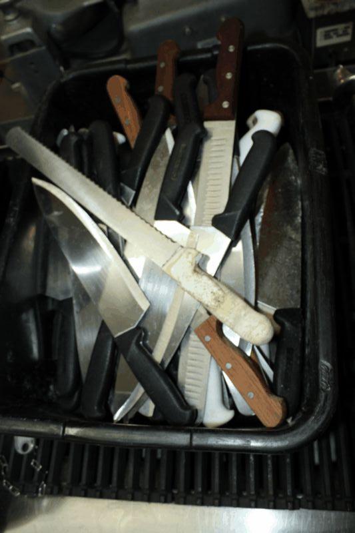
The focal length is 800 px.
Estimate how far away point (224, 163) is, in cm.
86.2
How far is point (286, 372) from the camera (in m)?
0.808
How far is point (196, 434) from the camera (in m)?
0.774
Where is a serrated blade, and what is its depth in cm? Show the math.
Location: (92, 197)
Edges: (8, 132), (170, 257)
Size in the image = sqrt((170 - 8)**2 + (257 - 132)**2) = 205 px
Real size ~ 22.0 cm
Distance = focal length * real size / size in the image = 800 * 22.0 / 205 = 85.9 cm
